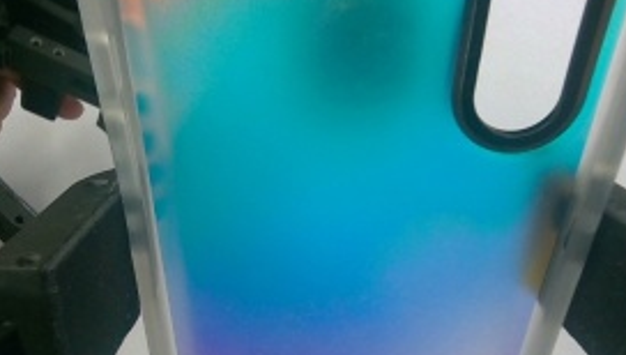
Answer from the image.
Q1. Find the depth of the phone case located at 367,229. [centimetres]
A1. 8.0 cm

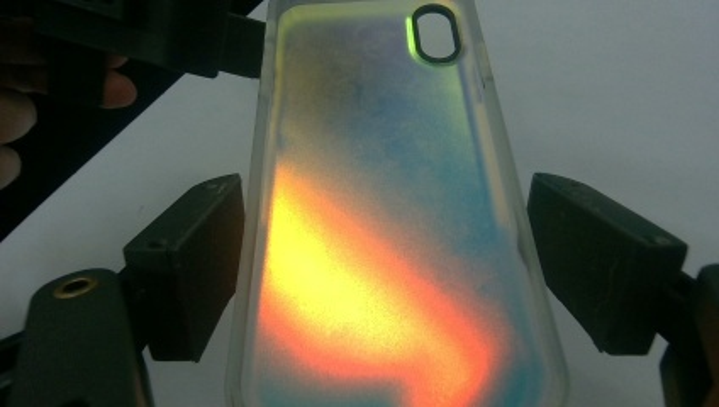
Q2. Find the depth of the phone case located at 382,255. [centimetres]
A2. 8.2 cm

